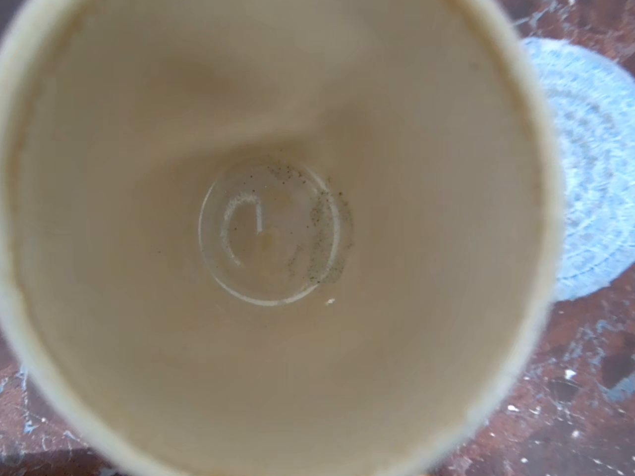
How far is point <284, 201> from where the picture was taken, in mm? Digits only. 130
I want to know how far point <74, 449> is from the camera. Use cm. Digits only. 12.5
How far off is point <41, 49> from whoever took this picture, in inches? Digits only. 1.7
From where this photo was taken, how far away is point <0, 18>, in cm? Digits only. 12.6
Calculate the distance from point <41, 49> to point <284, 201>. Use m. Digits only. 0.092
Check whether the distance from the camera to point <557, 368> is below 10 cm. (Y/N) N
